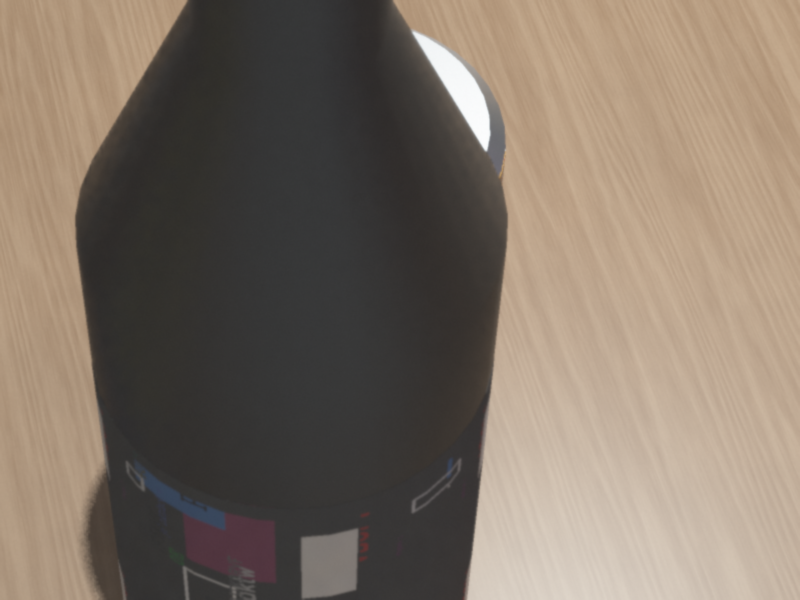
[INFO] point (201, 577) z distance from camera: 42.6cm
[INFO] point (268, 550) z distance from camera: 41.1cm
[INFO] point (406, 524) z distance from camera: 41.6cm
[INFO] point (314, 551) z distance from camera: 41.1cm
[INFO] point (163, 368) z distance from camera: 37.5cm
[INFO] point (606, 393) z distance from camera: 59.8cm
